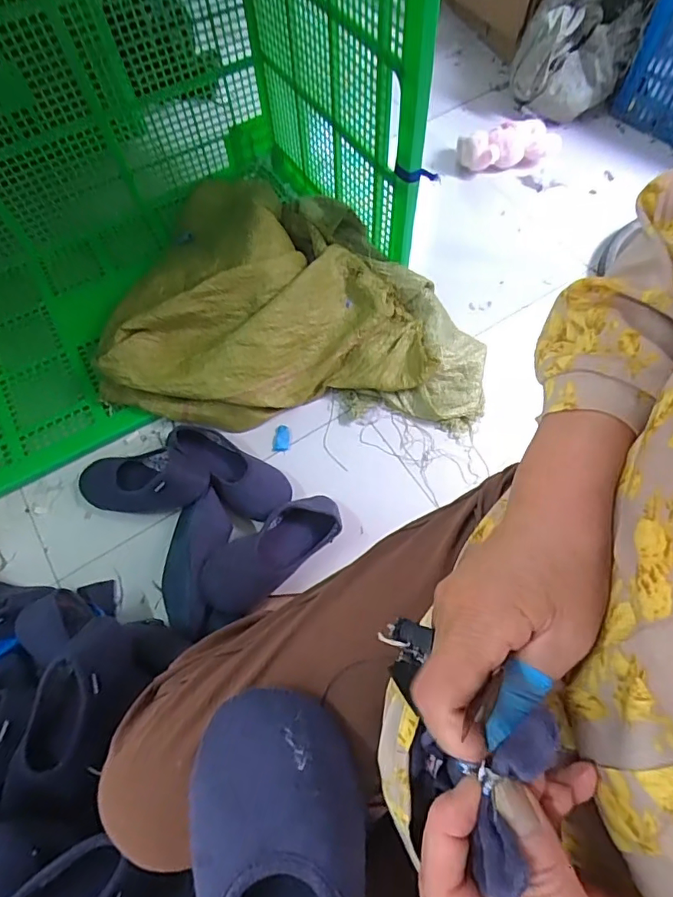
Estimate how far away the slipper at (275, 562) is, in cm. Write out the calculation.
Edges: (207, 604), (330, 499)
Real span across the view ≈ 24.9 cm
Span in pixels = √((330 − 207)² + (604 − 499)²) = 162 px
Focal length ≈ 500 px
Depth = focal length × real span ÷ span in pixels = 500 × 24.9 ÷ 162 = 76.9 cm
